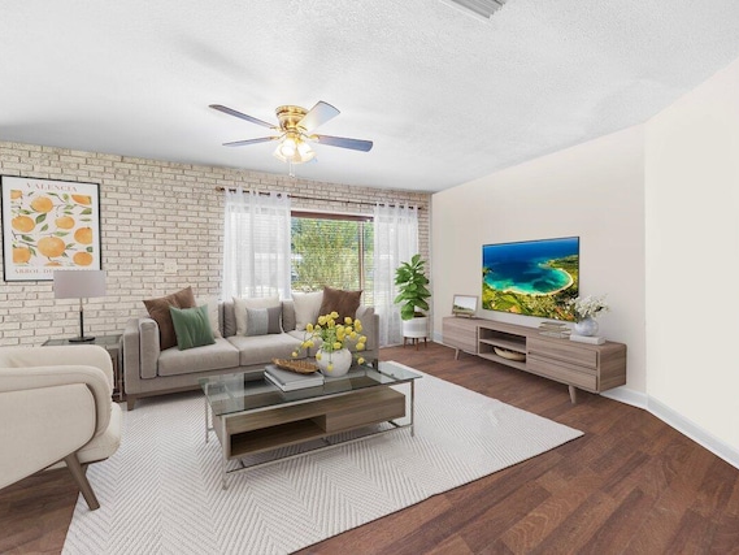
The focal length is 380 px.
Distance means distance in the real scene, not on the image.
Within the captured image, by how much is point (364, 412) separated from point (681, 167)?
298cm

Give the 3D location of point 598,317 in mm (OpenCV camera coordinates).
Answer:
(2220, 391, 3614)

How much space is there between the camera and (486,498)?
2001 millimetres

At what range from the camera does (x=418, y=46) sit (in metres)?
2.17

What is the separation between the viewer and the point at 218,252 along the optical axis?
4.80 metres

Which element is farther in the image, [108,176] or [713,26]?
[108,176]

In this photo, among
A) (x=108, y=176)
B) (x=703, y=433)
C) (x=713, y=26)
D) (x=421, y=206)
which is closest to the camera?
(x=713, y=26)

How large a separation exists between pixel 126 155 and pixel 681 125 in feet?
17.2

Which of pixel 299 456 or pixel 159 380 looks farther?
pixel 159 380

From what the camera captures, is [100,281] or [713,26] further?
[100,281]

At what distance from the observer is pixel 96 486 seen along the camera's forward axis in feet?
7.16

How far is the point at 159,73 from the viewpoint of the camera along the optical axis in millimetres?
2460

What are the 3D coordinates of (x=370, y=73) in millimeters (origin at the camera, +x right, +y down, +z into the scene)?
(11, -1322, 2462)

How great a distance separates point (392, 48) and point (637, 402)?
11.3 feet

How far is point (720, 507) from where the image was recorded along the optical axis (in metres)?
1.88

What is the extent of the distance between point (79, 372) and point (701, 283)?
12.7 ft

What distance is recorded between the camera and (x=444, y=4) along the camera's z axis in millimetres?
1820

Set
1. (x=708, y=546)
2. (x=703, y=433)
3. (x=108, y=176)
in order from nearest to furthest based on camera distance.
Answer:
(x=708, y=546), (x=703, y=433), (x=108, y=176)

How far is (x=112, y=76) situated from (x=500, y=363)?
4.39 m

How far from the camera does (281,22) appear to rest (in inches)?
77.6

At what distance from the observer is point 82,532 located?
181 cm

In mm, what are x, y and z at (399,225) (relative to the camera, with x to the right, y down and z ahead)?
(475, -813, 5942)

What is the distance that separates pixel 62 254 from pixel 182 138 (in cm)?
182
